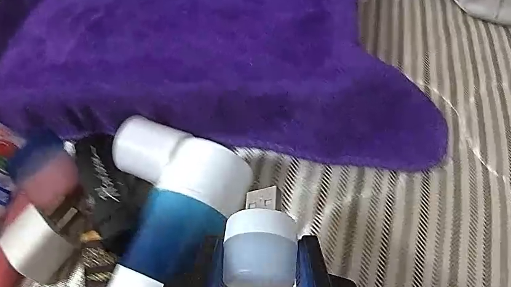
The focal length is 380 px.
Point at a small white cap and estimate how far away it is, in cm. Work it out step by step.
Location: (145, 146)
Endpoints: (136, 175), (157, 123)
Apparent size = √((157 − 136)² + (175 − 123)²) = 56 px
Actual size ≈ 2.7 cm
Depth = focal length × actual size / apparent size = 380 × 2.7 / 56 = 18.3 cm
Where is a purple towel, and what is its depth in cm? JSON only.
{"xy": [220, 30], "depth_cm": 24.0}
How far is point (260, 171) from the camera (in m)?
0.182
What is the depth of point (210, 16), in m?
0.251
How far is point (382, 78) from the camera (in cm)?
15.6
